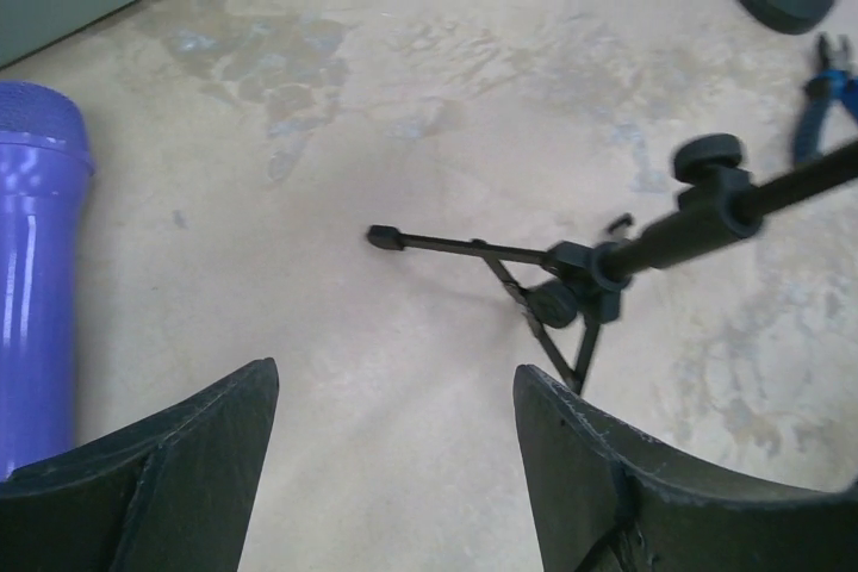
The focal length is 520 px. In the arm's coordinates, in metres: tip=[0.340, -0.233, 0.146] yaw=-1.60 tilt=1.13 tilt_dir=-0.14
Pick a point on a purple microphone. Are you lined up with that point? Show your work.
Purple microphone: pixel (22, 148)
Going straight down, the gripper lands at: (347, 400)
Gap right in the image ≈ -0.148 m
Gap up in the image ≈ 0.099 m
Image right, in the arm's axes = (cos(yaw), sin(yaw)) = (cos(-1.60), sin(-1.60)) = (-0.029, -1.000)
Image up, in the arm's axes = (-sin(yaw), cos(yaw)) = (1.000, -0.029)
Move = gap right * image right + gap up * image up = -0.148 * (-0.029, -1.000) + 0.099 * (1.000, -0.029) = (0.103, 0.145) m
Goal = tip + move = (0.340, -0.233) + (0.103, 0.145) = (0.443, -0.088) m
Distance to move = sqrt(0.103^2 + 0.145^2) = 0.178 m
Lined up (within 0.02 m)? 0.178 >= 0.02, so no
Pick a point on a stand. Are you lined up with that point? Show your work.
Stand: pixel (723, 205)
Going straight down, the gripper lands at: (347, 400)
Gap right in the image ≈ 0.098 m
Gap up in the image ≈ 0.051 m
Image right, in the arm's axes = (cos(yaw), sin(yaw)) = (cos(-1.60), sin(-1.60)) = (-0.029, -1.000)
Image up, in the arm's axes = (-sin(yaw), cos(yaw)) = (1.000, -0.029)
Move = gap right * image right + gap up * image up = 0.098 * (-0.029, -1.000) + 0.051 * (1.000, -0.029) = (0.048, -0.099) m
Goal = tip + move = (0.340, -0.233) + (0.048, -0.099) = (0.388, -0.332) m
Distance to move = sqrt(0.048^2 + (-0.099)^2) = 0.110 m
Lined up (within 0.02 m)? 0.110 >= 0.02, so no
